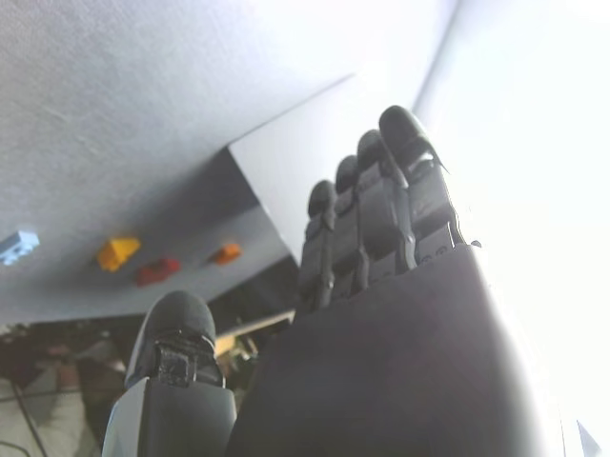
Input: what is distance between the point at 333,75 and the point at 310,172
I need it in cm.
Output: 9.1 centimetres
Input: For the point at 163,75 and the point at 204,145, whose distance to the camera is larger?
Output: the point at 204,145
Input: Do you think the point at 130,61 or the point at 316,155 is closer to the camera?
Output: the point at 130,61
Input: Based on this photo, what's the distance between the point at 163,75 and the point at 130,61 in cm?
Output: 2.2 centimetres
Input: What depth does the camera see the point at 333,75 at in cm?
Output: 28.4 centimetres
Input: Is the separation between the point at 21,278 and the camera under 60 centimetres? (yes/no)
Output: yes
